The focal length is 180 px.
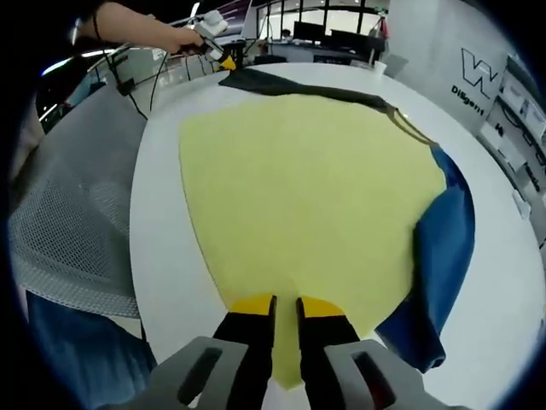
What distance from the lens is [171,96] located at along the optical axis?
38.1 cm

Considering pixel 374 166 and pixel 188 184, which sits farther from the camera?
pixel 374 166

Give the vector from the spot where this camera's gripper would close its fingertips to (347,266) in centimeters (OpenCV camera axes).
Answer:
(4.0, -1.3, 0.8)

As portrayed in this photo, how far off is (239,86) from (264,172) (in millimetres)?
333

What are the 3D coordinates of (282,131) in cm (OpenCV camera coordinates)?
(-0.1, -11.6, 23.6)

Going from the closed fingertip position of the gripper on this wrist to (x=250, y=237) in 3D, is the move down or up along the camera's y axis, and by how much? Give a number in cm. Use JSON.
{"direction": "up", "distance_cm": 3.5}

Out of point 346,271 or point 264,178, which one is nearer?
point 346,271

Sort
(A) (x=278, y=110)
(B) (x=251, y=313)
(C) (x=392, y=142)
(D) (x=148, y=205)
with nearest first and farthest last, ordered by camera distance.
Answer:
(B) (x=251, y=313), (D) (x=148, y=205), (C) (x=392, y=142), (A) (x=278, y=110)

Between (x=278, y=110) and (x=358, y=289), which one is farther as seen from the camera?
(x=278, y=110)

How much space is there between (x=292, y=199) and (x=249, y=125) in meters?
0.150

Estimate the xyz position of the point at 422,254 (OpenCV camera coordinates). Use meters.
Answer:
(0.125, 0.037, 0.124)

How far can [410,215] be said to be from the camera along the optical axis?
0.536ft

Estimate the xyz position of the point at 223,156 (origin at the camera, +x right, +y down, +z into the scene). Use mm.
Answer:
(-73, -69, 204)

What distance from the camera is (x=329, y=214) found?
16.2 centimetres

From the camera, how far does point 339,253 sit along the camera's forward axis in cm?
14.1

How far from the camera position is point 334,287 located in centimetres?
12.6

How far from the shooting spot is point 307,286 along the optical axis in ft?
0.415

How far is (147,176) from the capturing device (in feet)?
0.627

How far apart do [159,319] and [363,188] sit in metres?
0.233

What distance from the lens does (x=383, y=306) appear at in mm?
115

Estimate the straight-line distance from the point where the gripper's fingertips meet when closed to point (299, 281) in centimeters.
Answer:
0.5

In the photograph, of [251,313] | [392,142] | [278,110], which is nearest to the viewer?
[251,313]

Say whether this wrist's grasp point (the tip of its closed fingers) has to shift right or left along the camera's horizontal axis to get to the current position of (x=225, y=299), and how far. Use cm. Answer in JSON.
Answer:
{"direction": "left", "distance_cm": 5.4}

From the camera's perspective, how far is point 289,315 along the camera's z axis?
4.48 inches

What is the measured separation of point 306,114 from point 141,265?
309 mm

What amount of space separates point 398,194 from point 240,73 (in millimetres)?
510

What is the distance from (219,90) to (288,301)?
47.2 cm
